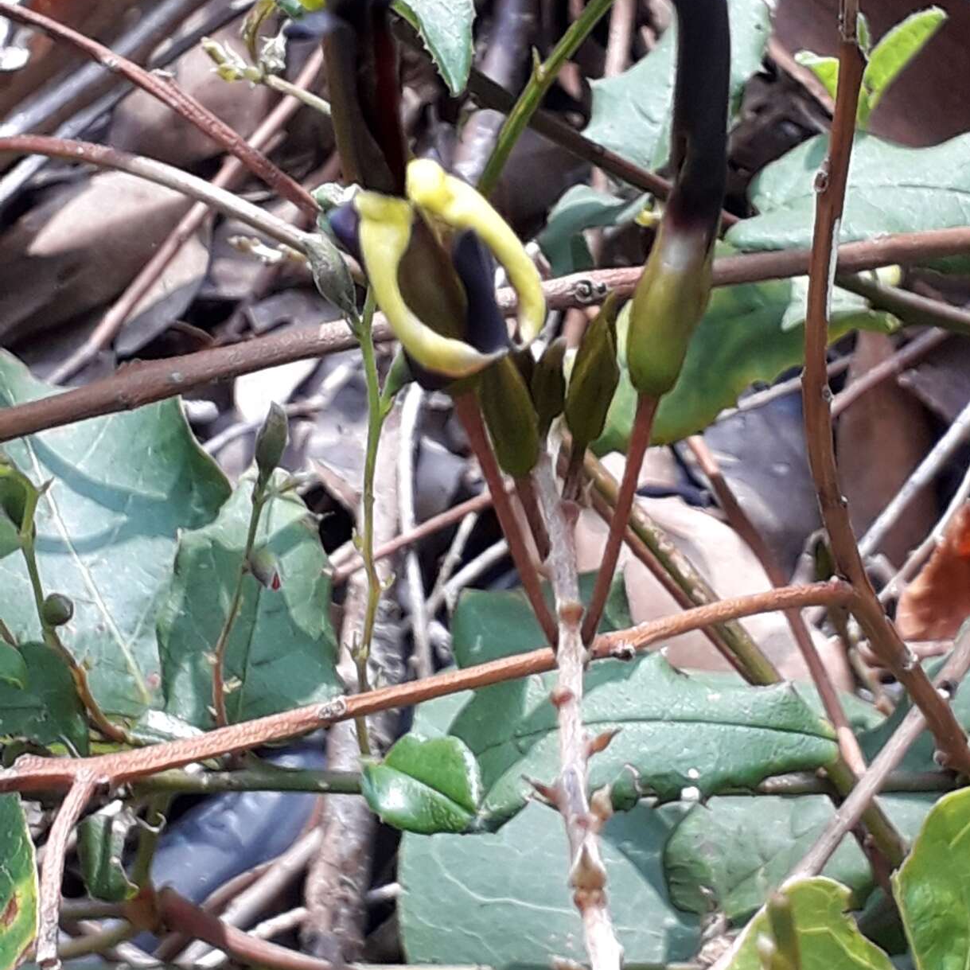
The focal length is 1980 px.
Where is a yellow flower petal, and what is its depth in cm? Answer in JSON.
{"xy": [390, 297], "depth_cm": 14.1}
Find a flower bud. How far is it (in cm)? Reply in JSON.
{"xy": [691, 188], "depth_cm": 15.4}
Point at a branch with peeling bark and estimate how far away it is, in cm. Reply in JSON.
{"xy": [589, 828], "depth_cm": 13.4}
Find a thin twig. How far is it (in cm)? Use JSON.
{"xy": [816, 364], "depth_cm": 17.0}
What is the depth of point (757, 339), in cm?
22.9
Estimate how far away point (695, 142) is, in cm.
15.2
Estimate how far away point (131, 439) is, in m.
0.23
